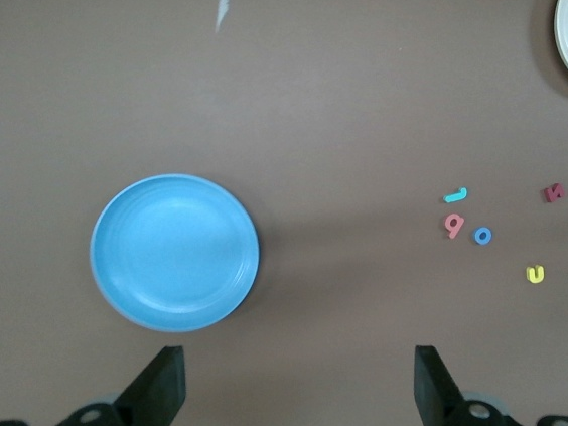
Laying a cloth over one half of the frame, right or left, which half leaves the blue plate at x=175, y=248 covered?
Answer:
left
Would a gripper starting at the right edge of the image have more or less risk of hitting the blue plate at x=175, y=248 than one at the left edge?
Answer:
less
